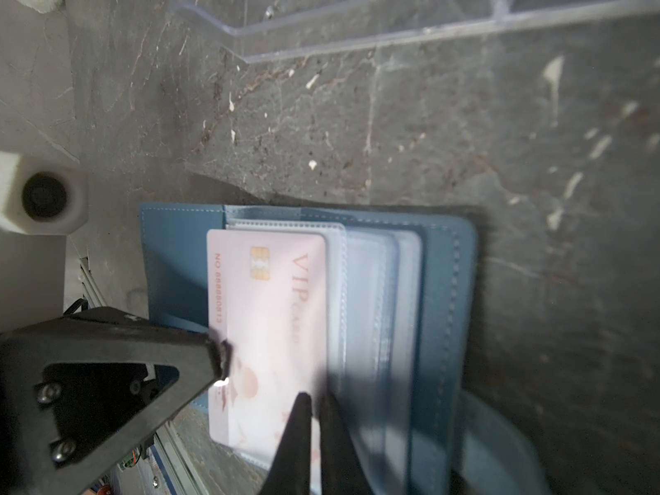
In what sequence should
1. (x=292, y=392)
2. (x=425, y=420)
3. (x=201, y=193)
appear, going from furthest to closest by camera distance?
(x=201, y=193) > (x=292, y=392) > (x=425, y=420)

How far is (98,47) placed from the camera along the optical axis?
27.5cm

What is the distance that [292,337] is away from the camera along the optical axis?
0.320ft

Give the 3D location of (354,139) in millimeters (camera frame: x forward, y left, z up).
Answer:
(87, -7, 32)

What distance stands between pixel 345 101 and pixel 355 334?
2.65 inches

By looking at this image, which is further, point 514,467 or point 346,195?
point 346,195

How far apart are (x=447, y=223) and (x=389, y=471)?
6.6 cm

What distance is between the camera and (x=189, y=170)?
16.6 cm

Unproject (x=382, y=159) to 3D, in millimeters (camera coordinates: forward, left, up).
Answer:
(82, -15, 24)

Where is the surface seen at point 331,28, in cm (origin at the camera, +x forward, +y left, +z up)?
(8.8, 0.0, 6.5)

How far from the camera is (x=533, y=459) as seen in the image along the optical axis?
63mm

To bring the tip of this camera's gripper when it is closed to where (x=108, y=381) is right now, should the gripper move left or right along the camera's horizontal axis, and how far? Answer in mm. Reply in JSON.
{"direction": "left", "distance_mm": 95}

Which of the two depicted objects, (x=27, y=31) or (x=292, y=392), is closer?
(x=292, y=392)

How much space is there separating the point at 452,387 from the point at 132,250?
0.303 metres

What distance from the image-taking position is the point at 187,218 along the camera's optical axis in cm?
13.6

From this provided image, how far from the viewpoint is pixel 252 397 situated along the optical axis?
0.367 feet

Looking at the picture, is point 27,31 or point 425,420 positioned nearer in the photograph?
point 425,420

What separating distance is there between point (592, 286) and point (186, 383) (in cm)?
12.7

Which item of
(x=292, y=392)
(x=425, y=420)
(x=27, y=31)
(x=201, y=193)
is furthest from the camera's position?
(x=27, y=31)

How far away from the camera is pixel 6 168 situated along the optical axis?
0.084m

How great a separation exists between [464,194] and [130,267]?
31.8 centimetres

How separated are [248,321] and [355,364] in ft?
0.156

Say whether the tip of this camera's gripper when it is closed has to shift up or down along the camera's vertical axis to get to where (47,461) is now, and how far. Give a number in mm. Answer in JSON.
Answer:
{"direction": "down", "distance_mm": 24}

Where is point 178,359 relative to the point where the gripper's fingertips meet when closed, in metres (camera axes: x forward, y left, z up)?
(0.013, 0.054, 0.009)

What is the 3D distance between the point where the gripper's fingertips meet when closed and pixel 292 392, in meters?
0.011

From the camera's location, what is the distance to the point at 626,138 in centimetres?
5.1

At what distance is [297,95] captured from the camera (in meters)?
0.101
